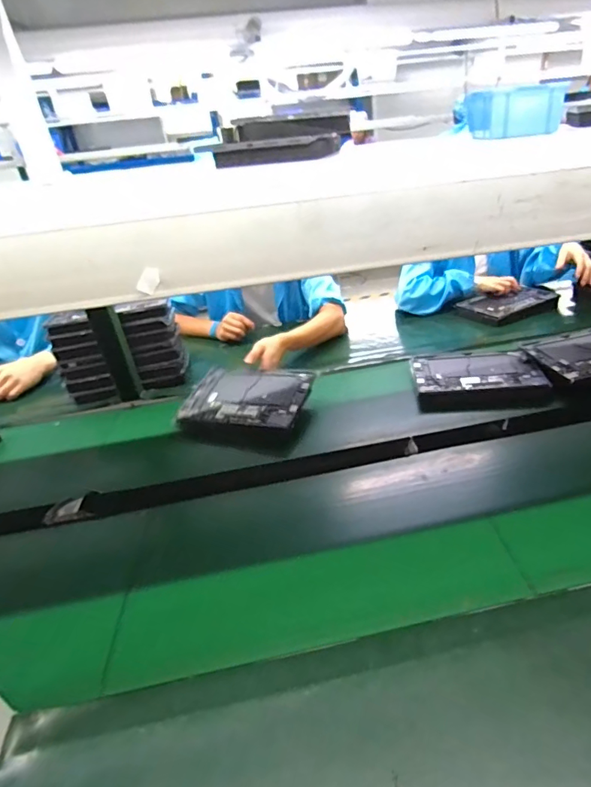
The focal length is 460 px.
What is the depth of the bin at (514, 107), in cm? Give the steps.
Opposite edges: (465, 115), (564, 108)
Physical span: about 15.3 cm
Apparent span = sqrt((564 - 465)^2 + (115 - 108)^2) = 99 px
Depth = focal length * physical span / apparent span = 460 * 15.3 / 99 = 71.1 cm
